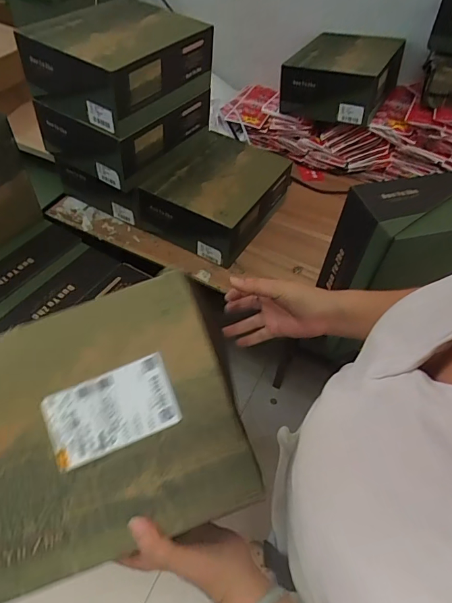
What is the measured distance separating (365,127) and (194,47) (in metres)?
0.529

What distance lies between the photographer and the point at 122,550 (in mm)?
385

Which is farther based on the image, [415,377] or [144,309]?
[144,309]

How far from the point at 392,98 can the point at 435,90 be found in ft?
0.680

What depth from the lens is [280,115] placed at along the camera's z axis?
122.7cm

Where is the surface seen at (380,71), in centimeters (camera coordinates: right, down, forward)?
(39.9, -59.6, 106.9)

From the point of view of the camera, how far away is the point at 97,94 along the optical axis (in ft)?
2.589

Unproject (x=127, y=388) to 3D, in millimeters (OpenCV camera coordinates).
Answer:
(-103, 91, 433)

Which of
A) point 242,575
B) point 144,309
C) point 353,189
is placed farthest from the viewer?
point 353,189

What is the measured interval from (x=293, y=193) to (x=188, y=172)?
333 millimetres

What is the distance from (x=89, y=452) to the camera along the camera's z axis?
416 millimetres

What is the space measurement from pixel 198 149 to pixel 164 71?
0.761 feet

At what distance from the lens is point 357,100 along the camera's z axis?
108.7 cm

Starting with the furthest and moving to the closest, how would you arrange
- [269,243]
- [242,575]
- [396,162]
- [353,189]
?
[396,162]
[269,243]
[353,189]
[242,575]

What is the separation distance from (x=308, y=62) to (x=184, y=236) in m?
0.623

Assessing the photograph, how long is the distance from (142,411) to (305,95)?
1040 mm

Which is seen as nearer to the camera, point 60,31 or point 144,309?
point 144,309

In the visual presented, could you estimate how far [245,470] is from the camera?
0.392 m

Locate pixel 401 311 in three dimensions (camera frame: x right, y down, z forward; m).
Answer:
(0.151, 0.008, 0.355)

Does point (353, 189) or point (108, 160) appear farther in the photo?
point (108, 160)

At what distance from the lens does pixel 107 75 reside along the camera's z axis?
74.2cm

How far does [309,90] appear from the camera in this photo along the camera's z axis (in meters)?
1.134

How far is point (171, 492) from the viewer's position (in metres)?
0.398
